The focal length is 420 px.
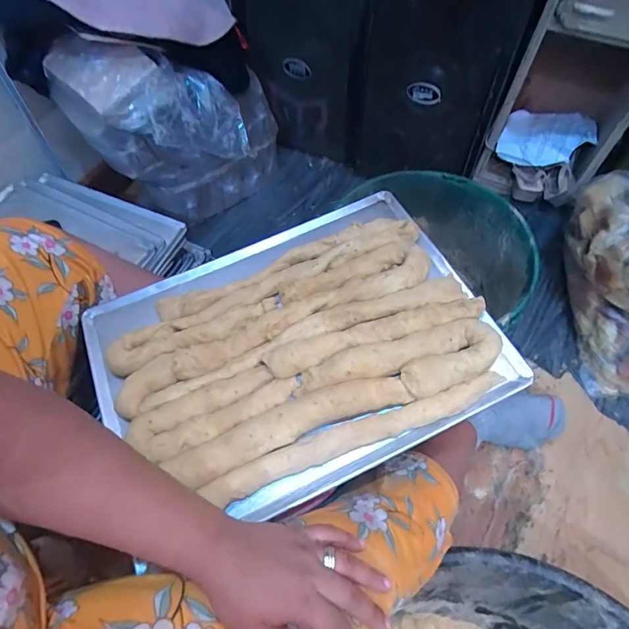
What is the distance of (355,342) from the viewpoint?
472 mm

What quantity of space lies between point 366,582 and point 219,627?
0.122 m

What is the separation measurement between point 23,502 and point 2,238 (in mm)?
359

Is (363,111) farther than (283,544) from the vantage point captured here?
Yes

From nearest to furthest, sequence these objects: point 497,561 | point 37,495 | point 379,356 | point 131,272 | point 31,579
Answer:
point 37,495 < point 31,579 < point 379,356 < point 497,561 < point 131,272

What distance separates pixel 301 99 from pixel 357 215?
504 mm

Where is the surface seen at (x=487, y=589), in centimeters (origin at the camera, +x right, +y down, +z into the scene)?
(22.9, 36.5, 55.7)

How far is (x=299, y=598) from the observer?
12.57 inches

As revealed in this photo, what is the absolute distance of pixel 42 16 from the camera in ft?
2.141

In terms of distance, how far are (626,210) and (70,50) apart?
0.937 meters

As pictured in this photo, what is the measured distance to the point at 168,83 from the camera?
66.8 centimetres

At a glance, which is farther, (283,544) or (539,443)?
(539,443)

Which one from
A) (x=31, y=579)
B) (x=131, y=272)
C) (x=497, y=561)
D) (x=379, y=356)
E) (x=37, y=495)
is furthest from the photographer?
(x=131, y=272)

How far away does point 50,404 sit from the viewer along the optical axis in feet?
1.010

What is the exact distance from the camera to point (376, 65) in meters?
0.861

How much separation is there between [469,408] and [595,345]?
481mm

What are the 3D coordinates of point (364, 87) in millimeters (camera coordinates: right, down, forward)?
(110, -496, 917)

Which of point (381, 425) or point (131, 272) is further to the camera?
point (131, 272)

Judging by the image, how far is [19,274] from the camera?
1.633 ft

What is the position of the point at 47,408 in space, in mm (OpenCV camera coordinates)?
(-192, 68, 303)

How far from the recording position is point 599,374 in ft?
2.562

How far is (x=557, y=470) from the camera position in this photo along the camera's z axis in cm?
72.5

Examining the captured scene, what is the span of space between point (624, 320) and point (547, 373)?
156mm
